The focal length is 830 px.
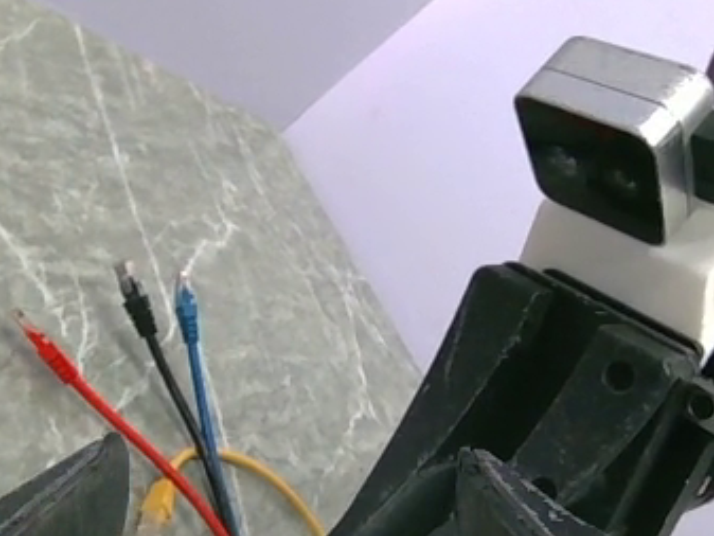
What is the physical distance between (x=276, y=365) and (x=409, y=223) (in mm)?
366

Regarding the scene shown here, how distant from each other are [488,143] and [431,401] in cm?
71.8

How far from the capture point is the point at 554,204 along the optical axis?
0.768 ft

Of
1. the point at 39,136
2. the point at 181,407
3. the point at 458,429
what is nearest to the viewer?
the point at 458,429

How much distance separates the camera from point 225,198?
73.4 cm

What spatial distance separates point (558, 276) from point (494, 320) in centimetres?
2.7

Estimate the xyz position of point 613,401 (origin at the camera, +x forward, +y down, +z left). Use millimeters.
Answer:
(192, 31, -59)

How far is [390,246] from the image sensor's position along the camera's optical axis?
0.94m

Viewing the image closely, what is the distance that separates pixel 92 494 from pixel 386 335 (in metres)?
0.74

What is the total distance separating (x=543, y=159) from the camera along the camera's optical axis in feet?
0.73

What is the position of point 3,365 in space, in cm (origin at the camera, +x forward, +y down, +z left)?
(38.0, 4.6, 16.7)

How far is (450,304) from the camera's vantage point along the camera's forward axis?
903 mm

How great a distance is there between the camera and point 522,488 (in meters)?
0.12

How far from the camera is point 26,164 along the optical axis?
505mm

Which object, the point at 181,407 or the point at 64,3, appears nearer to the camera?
the point at 181,407

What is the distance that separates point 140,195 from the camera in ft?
1.98

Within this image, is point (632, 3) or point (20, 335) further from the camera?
point (632, 3)

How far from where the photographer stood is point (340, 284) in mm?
835

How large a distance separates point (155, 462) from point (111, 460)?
296mm

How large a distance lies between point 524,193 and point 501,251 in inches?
2.48

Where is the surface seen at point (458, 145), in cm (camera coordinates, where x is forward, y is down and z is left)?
(92.2, -13.0, -10.9)

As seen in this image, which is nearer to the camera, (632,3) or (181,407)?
(181,407)

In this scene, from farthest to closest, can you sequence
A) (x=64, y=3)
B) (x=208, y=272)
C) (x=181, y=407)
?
(x=64, y=3) → (x=208, y=272) → (x=181, y=407)
